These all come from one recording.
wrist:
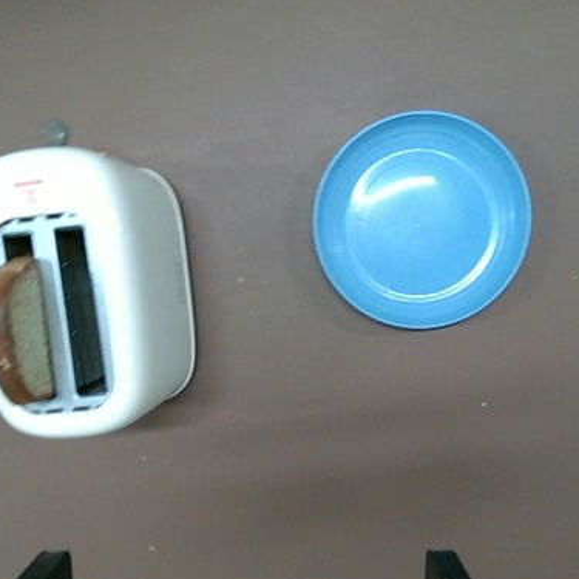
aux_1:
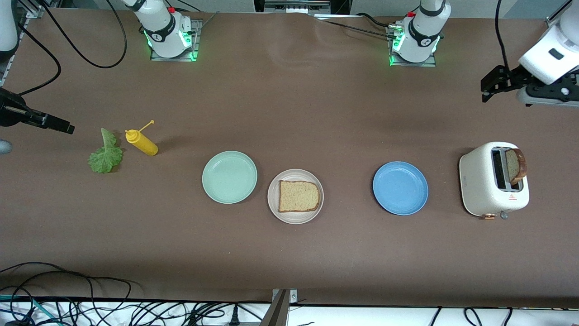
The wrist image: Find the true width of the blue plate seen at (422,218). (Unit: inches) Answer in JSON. {"answer_in": 7.8}
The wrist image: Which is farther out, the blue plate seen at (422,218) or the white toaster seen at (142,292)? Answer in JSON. {"answer": "blue plate"}
